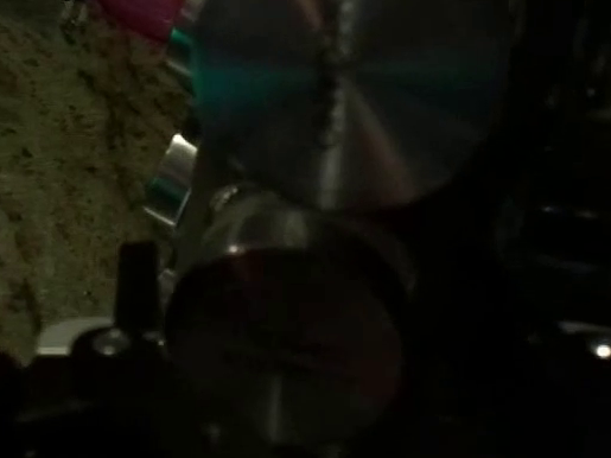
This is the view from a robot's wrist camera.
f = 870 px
Figure out whether the spot at pixel (452, 32) or the spot at pixel (29, 217) is nearer the camera.
spot at pixel (452, 32)

what is distance between the shaded lid at pixel (285, 354) and the spot at pixel (313, 363)
Measure in cm. Number only.
0.5

Measure the spot at pixel (29, 217) to the brighter lid at pixel (356, 57), straight line. Measure in cm. Number only.
35.4

